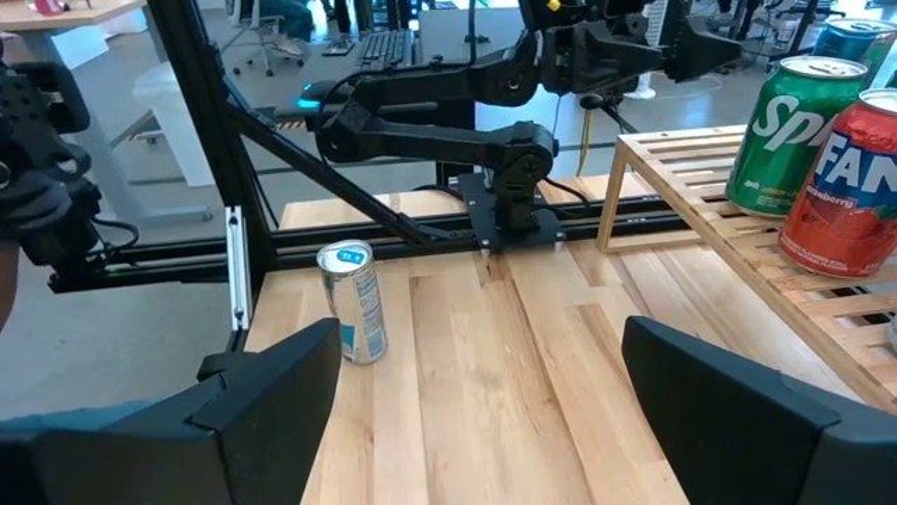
**how far till the fingertips are even with the white can near column 346, row 257
Roughly is fine.**
0.30 m.

**In this picture, the white can near column 346, row 257 is left of the gripper or right?**
The answer is left.

